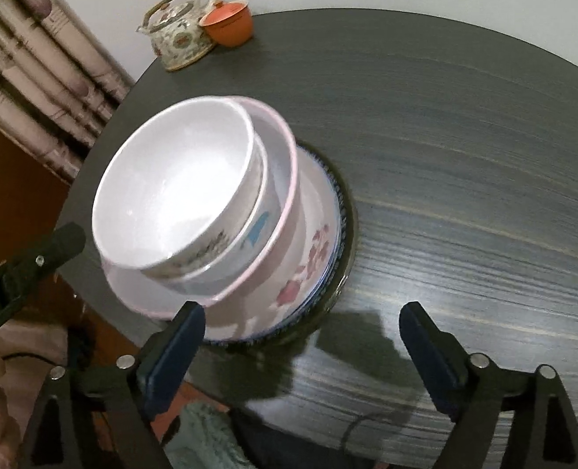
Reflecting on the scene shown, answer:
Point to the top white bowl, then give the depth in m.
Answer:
(175,187), 0.178 m

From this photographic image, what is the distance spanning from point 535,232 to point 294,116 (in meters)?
0.282

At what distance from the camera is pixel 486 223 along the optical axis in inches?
7.68

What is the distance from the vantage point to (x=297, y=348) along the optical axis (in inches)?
8.18

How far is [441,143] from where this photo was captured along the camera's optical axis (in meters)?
0.230

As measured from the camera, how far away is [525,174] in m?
0.194

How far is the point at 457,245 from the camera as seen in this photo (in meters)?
0.198

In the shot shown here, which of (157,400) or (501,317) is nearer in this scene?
(157,400)

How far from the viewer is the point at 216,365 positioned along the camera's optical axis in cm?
22.0

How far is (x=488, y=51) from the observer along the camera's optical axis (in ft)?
0.820

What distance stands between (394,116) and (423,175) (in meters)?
0.076

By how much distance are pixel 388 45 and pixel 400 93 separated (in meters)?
0.107

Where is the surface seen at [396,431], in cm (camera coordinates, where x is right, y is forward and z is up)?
(8.4, 16.3, -15.9)

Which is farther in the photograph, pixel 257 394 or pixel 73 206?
pixel 73 206

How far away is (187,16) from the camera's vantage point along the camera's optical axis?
320 mm

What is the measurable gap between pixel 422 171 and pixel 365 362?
17.6cm

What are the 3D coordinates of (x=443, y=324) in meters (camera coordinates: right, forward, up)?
(0.121, 0.182, -0.072)

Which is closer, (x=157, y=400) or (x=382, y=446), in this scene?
(x=157, y=400)
